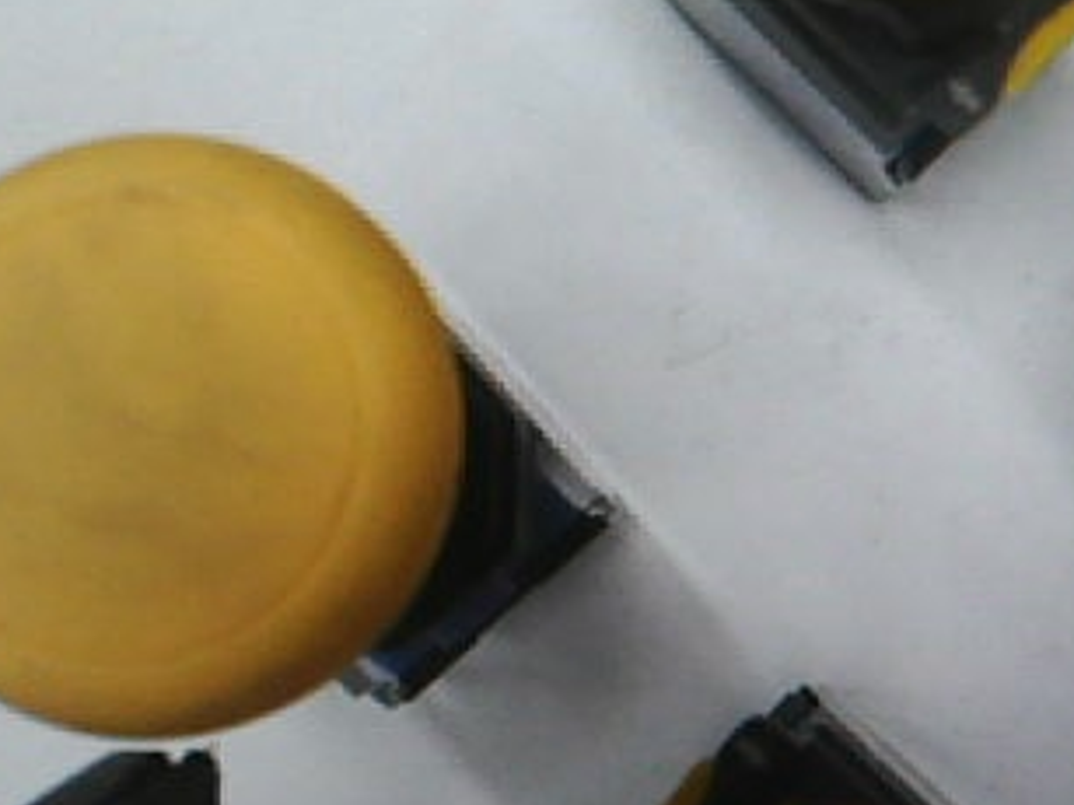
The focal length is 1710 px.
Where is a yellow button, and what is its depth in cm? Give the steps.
Pixel: (155, 400)
Endpoints: (21, 168), (285, 697)
Size in pixels = √((285 − 21)² + (697 − 168)²) = 591 px
True size ≈ 3.7 cm
Distance from the camera = focal length × true size ÷ size in pixels = 1710 × 3.7 ÷ 591 = 10.7 cm
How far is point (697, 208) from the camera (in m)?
0.181
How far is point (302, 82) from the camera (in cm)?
18.2
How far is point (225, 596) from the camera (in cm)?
10.5
